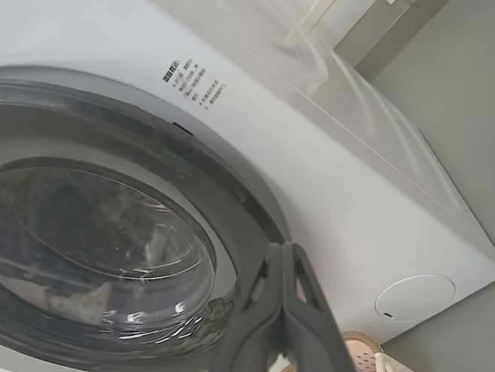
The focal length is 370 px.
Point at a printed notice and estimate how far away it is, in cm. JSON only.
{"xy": [198, 86], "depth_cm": 29.8}
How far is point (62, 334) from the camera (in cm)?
50.9
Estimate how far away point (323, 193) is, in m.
0.366
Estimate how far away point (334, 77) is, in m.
0.486
